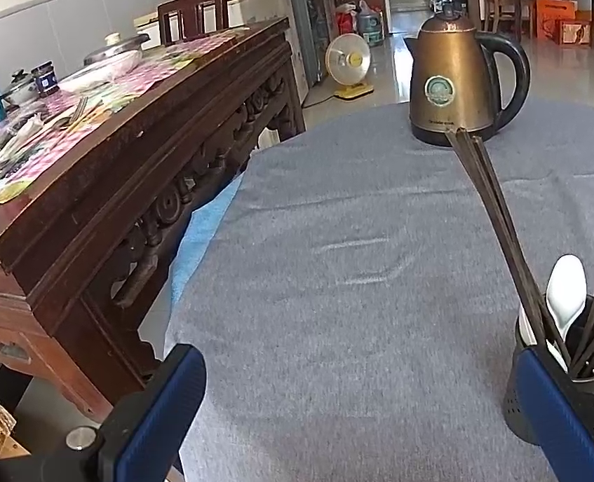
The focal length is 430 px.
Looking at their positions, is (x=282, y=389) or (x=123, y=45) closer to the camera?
(x=282, y=389)

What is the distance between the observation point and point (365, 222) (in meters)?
0.559

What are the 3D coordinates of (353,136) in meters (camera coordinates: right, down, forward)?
(0.104, -0.196, 0.787)

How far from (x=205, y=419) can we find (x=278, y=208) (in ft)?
1.125

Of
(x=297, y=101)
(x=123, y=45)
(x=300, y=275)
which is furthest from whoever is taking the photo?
(x=297, y=101)

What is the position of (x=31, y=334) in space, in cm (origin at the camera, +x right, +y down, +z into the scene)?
(-28.2, 9.7, 38.3)

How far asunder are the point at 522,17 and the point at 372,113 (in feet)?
13.303

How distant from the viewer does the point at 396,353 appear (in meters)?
0.384

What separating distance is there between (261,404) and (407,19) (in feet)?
16.990

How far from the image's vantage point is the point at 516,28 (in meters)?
3.527

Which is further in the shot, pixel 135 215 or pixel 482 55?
pixel 482 55

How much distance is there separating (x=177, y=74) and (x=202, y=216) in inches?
9.50

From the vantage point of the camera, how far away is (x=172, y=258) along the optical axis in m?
0.600

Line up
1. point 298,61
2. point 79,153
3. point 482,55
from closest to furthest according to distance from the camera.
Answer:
point 79,153 < point 482,55 < point 298,61

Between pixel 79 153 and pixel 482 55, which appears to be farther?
pixel 482 55

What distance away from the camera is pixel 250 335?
1.459 ft

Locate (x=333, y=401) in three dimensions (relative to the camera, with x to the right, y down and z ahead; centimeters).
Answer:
(2.9, 14.1, 35.9)

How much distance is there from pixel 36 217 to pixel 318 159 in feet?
1.607

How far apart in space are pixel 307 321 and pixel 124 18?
2.088 m

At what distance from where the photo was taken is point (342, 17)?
156.91 inches

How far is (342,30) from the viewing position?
13.169 feet

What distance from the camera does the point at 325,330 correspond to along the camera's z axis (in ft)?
1.410

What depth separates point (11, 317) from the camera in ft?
1.236
